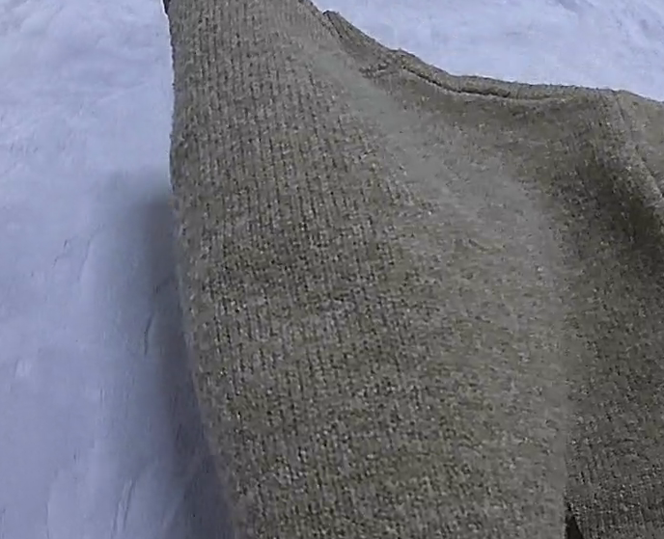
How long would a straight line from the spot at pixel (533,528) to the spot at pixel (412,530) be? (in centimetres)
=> roughly 1.9 cm
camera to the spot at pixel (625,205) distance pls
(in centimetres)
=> That's 15.2 cm.
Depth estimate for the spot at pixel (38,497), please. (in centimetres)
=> I'd estimate 15.3 cm.
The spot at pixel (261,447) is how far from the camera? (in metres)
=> It's roughly 0.078 m from the lens.
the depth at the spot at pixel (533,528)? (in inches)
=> About 3.0 in.
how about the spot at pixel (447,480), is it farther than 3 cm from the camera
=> Yes.
